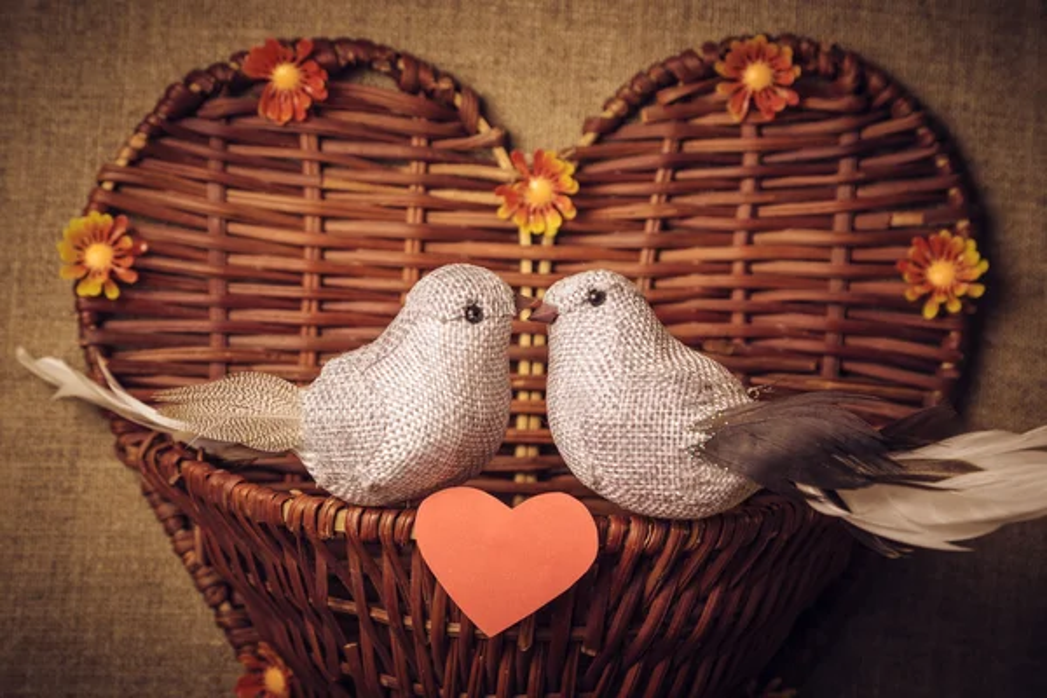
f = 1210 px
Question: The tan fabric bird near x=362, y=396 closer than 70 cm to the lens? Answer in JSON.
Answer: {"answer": true}

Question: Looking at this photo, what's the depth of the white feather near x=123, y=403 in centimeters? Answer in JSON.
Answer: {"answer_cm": 32.7}

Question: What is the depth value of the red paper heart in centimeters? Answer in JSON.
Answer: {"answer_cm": 27.9}

